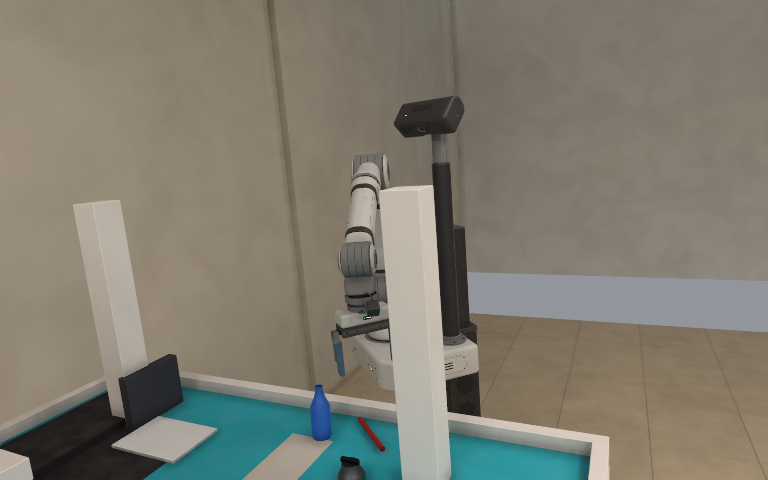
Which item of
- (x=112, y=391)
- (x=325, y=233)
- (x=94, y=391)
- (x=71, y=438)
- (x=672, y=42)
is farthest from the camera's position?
(x=672, y=42)

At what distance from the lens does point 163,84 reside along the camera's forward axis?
2218 mm

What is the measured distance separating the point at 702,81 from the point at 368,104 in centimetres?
338.3

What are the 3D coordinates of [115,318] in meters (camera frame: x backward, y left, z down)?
(-1.166, 0.619, 0.181)

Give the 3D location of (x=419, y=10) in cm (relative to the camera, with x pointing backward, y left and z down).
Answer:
(-487.3, -34.2, -221.2)

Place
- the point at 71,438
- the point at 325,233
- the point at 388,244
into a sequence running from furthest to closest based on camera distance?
the point at 325,233
the point at 71,438
the point at 388,244

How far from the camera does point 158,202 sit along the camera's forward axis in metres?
2.195

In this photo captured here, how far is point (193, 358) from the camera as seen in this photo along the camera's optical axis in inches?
93.54

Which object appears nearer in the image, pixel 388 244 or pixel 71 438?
pixel 388 244

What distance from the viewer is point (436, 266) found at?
2.832ft

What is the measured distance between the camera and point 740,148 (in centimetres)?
486.3

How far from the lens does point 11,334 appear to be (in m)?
1.668

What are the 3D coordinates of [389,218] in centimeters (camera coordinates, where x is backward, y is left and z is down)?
(-81.7, -0.9, -3.5)

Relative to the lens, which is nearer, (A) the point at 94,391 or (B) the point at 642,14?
(A) the point at 94,391

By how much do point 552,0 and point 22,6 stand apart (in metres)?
4.981

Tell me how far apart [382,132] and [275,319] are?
1895mm

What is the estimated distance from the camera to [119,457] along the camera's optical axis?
3.560ft

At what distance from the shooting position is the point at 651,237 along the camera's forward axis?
533.3 centimetres

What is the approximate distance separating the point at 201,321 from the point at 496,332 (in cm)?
257.7

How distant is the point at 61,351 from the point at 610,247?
5.198 m

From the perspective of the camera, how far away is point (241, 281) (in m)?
2.675

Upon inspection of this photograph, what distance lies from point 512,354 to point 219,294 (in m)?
2.235

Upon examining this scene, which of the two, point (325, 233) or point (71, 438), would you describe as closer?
point (71, 438)
